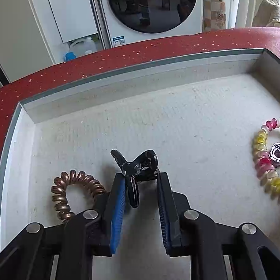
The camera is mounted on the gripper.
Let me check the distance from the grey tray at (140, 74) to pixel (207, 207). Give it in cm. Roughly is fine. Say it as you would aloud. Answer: thirteen centimetres
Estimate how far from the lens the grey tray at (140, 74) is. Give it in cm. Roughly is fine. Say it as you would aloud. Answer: seventeen centimetres
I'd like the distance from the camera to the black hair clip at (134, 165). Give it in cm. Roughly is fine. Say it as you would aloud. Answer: twelve centimetres
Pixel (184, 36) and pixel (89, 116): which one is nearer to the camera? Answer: pixel (89, 116)
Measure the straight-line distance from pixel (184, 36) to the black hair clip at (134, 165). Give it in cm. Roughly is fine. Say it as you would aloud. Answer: twenty-six centimetres
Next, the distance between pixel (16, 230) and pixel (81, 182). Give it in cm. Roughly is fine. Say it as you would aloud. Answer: seven centimetres
